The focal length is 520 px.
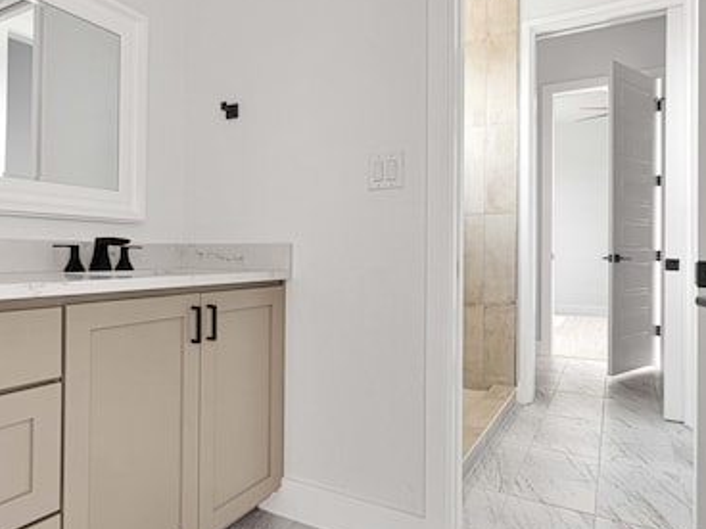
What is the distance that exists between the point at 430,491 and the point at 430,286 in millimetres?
640

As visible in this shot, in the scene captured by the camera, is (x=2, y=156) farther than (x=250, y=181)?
No

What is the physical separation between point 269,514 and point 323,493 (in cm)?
24

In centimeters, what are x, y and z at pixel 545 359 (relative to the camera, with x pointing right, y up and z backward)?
(171, -86, -492)

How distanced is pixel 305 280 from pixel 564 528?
1.25 meters

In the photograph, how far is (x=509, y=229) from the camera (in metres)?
3.38

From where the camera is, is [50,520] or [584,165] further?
[584,165]

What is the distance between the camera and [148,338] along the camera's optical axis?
134cm

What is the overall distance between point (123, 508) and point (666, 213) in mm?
3234

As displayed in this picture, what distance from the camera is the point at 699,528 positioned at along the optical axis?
1.37 metres

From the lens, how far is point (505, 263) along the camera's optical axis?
340 cm

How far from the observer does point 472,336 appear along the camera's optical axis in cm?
352

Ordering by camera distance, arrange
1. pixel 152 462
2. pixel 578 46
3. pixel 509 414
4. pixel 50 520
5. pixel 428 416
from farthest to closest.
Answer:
pixel 578 46, pixel 509 414, pixel 428 416, pixel 152 462, pixel 50 520

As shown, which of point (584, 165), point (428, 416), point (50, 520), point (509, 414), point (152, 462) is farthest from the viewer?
point (584, 165)

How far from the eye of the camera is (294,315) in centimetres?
190

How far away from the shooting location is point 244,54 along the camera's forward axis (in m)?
1.98

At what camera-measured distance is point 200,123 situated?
2.08m

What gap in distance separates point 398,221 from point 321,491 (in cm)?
98

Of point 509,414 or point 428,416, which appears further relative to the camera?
point 509,414

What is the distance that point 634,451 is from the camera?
2677mm

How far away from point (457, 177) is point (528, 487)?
4.47 ft

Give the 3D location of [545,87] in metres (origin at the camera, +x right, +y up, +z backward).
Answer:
(1.75, 1.64, -4.99)

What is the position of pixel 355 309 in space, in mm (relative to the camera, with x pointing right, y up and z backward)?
(1, -154, -1793)
